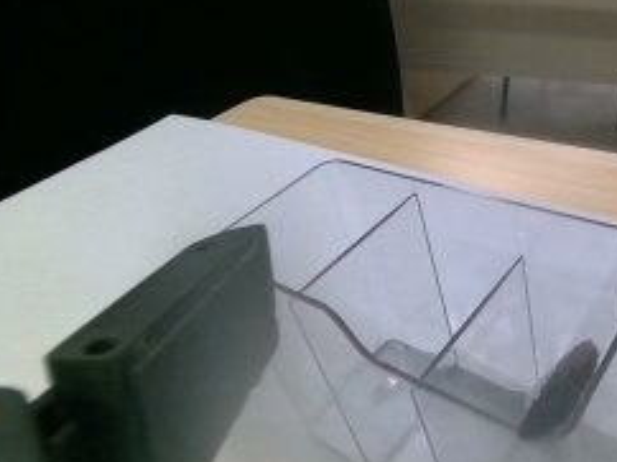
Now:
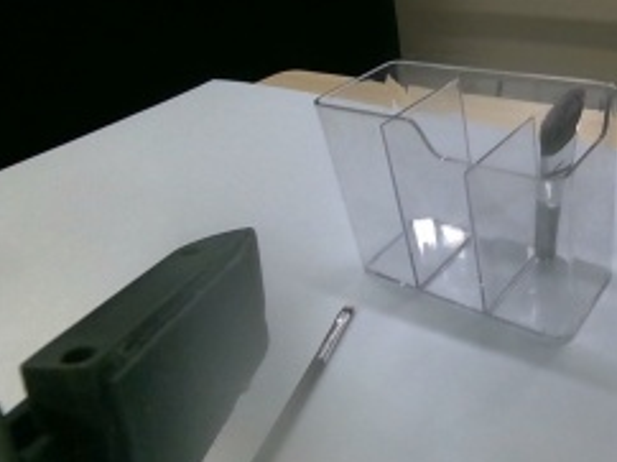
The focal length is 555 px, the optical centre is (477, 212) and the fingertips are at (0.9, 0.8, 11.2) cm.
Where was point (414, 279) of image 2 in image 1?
out of view
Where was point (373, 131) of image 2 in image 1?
[283, 306]
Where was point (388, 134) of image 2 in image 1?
[301, 316]
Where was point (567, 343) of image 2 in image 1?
out of view
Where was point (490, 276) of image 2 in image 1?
out of view
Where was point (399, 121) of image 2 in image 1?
[309, 304]
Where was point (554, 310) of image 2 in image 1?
out of view
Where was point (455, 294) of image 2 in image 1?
out of view
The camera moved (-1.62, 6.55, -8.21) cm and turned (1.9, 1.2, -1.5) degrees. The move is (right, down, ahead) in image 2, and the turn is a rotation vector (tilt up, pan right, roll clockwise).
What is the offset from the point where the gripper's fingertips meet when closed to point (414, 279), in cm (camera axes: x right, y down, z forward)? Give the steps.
Match in image 1: out of view, so can't triangulate
Depth by eye ≈ 28.5 cm
Right of the camera = (x - centre x) * depth / focal length = (414 - 477) * 28.5 / 555 = -3.2 cm
Down from the camera = (y - centre y) * depth / focal length = (279 - 212) * 28.5 / 555 = 3.4 cm
From the fingertips = (right, down, depth) - fingertips = (-3.2, 3.4, 28.5) - (0.9, 0.8, 11.2) = (-4.1, 2.6, 17.3) cm
Is that point where the fingertips would close? no
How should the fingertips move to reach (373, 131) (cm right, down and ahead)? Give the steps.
Match in image 1: (283, 306)
Lens distortion: small
Without the rotation = (283, 306) rotated by (-1.9, -1.2, 1.5) degrees = (266, 320)
Disparity in y = 320 - 131 = 189 px
Pixels from centre = 320 - 212 = 108 px
Depth = (focal length * move down - pixels from centre * move ahead) / disparity = (555 * 6.55 - 108 * (-8.21)) / 189 = (3635.25 - (-886.68)) / 189 = 4521.93 / 189 = 23.9 cm
Right of the camera = (x - centre x) * depth / focal length = (373 - 477) * 23.9 / 555 = -4.5 cm
Down from the camera = (y - centre y) * depth / focal length = (131 - 212) * 23.9 / 555 = -3.5 cm
From the fingertips = (right, down, depth) - fingertips = (-4.5, -3.5, 23.9) - (0.9, 0.8, 11.2) = (-5.4, -4.3, 12.7) cm
Is that point where the fingertips would close? no
